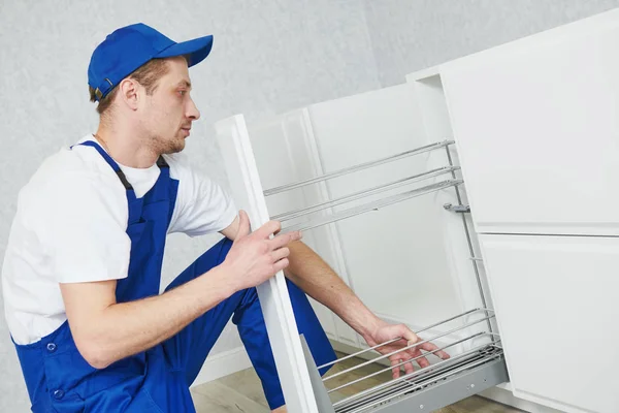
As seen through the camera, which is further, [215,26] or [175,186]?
[215,26]

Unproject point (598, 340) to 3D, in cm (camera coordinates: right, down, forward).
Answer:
(50, 23, 130)

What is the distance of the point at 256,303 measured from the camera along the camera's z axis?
1.78m

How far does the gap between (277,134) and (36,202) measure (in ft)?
3.29

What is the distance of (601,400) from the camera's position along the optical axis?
1.33 metres

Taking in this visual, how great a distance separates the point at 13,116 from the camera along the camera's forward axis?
2602mm

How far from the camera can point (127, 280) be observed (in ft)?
5.24

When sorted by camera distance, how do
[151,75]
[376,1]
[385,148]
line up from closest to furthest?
[151,75]
[385,148]
[376,1]

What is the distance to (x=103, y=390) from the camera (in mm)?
1467

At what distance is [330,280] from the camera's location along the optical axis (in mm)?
1700

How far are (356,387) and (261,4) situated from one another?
1603mm

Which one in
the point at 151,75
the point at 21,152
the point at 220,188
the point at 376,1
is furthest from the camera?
the point at 376,1

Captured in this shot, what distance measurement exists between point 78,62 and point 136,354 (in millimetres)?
1474

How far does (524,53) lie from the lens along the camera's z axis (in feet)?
4.28

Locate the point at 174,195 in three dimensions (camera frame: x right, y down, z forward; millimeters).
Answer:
(-306, -25, 1710)

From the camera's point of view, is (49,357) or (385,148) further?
(385,148)

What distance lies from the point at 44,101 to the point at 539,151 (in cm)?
189

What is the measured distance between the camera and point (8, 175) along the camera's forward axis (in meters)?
2.59

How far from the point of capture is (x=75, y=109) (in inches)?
105

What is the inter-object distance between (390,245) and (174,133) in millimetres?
864

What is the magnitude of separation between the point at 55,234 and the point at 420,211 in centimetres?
118

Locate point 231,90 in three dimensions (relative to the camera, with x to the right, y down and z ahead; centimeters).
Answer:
(-30, -45, 290)

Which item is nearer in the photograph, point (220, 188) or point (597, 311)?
point (597, 311)
